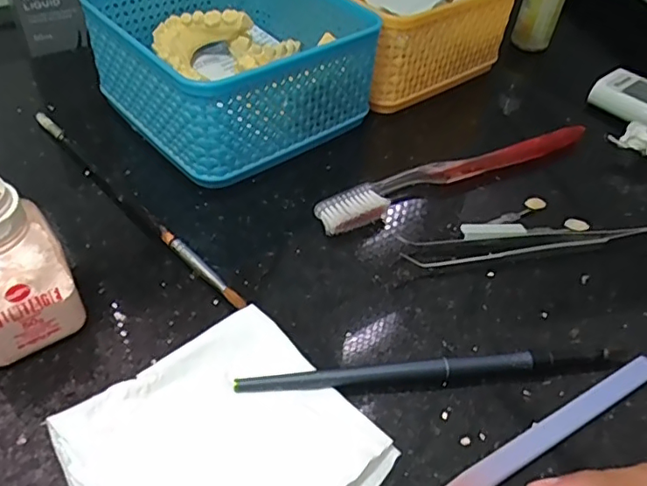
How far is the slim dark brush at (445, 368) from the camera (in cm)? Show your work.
Edge pixels: (234, 387), (610, 356)
Real size across the view ~ 15.3 cm
Size in pixels = sqrt((610 - 234)**2 + (387 - 356)**2) = 377 px
Focal length ~ 560 px
Depth = focal length * real size / size in pixels = 560 * 15.3 / 377 = 22.7 cm
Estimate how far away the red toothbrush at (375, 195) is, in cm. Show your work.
Edge pixels: (323, 225), (583, 126)
Real size across the view ~ 15.7 cm
Size in pixels = sqrt((583 - 323)**2 + (225 - 126)**2) = 278 px
Depth = focal length * real size / size in pixels = 560 * 15.7 / 278 = 31.6 cm
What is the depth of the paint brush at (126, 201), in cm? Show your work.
Edge pixels: (35, 116), (241, 308)
Real size across the view ~ 14.4 cm
Size in pixels = sqrt((241 - 35)**2 + (308 - 116)**2) = 282 px
Depth = focal length * real size / size in pixels = 560 * 14.4 / 282 = 28.6 cm
